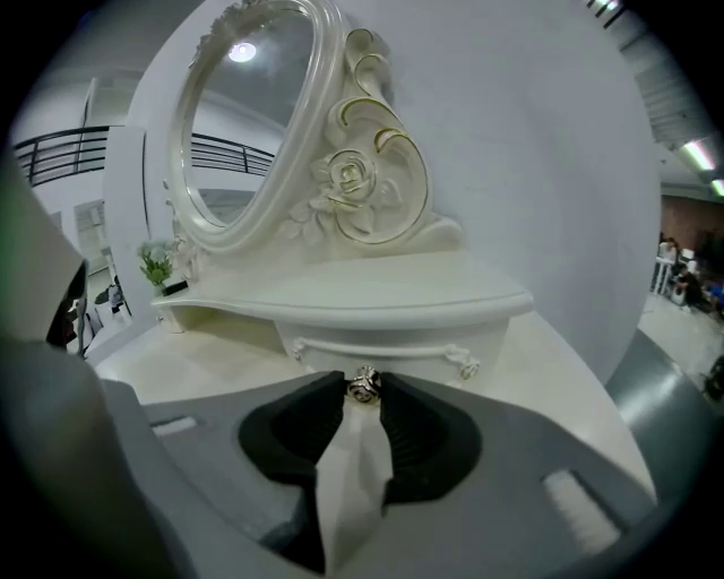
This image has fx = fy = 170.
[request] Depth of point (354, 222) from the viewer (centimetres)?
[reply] 21.6
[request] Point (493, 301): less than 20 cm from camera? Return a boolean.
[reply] True
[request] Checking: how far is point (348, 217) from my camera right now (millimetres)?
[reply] 215
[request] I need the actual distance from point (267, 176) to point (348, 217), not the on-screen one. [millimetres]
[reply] 143
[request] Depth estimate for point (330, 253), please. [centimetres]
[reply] 24.7
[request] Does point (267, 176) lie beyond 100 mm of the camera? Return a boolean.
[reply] True
